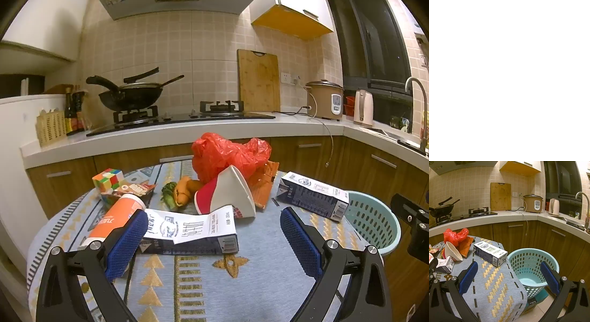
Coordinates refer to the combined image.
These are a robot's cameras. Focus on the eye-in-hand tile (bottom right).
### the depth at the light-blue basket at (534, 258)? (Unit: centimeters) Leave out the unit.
46.3

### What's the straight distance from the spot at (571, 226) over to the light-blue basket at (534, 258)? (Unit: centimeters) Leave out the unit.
34.8

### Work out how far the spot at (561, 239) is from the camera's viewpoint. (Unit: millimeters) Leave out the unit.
513

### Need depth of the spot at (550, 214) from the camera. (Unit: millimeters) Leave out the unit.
905

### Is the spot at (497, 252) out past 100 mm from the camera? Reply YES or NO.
YES.

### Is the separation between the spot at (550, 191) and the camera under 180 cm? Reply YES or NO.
YES.

